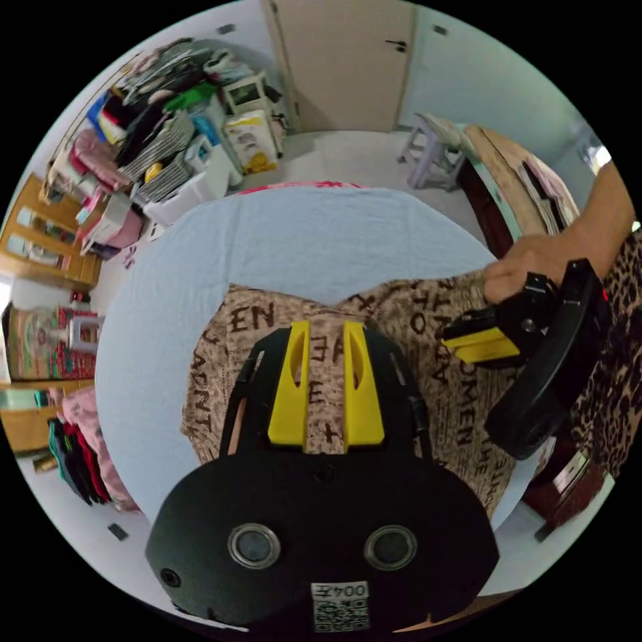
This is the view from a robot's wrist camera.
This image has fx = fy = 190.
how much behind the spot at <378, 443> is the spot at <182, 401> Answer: Around 0.229 metres.
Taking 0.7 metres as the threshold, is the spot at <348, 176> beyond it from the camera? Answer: Yes.
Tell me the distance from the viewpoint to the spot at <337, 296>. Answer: Around 0.276 metres.
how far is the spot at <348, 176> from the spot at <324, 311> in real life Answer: Around 1.399 metres.
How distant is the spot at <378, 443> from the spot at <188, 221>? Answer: Around 0.484 metres.
